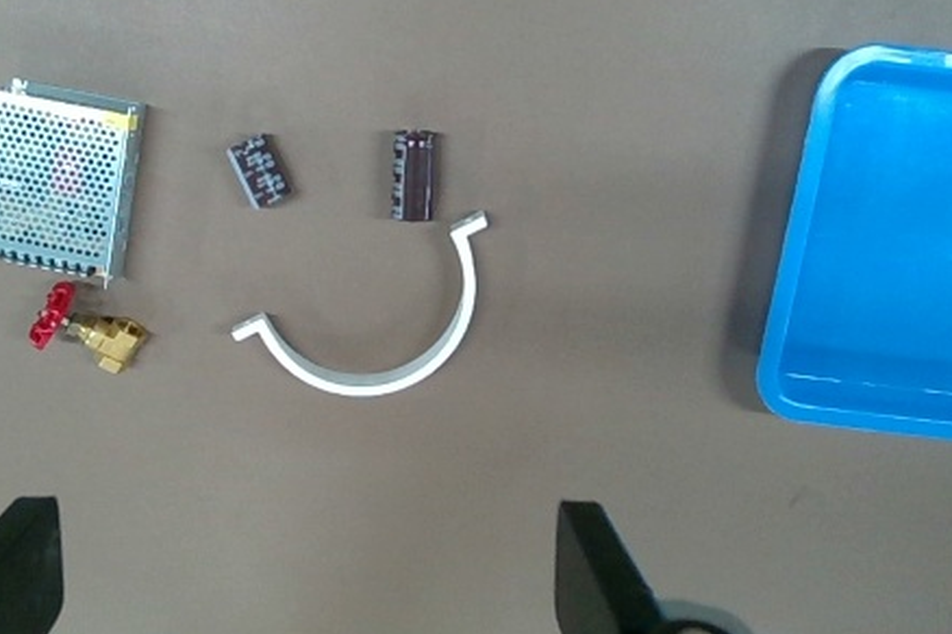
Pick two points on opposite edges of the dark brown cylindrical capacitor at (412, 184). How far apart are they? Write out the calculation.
True size ≈ 6.1 cm
Endpoints: (412, 220), (414, 131)
Apparent size = √((414 - 412)² + (220 - 131)²) = 89 px
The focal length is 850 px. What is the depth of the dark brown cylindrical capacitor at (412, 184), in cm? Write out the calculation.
Depth = focal length · true size / apparent size = 850 · 6.1 / 89 = 58.3 cm
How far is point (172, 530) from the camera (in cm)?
66.4
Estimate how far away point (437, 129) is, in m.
0.596
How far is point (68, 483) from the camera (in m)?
0.660
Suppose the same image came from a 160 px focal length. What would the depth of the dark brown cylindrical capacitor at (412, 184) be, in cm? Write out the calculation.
Depth = focal length · true size / apparent size = 160 · 6.1 / 89 = 11.0 cm
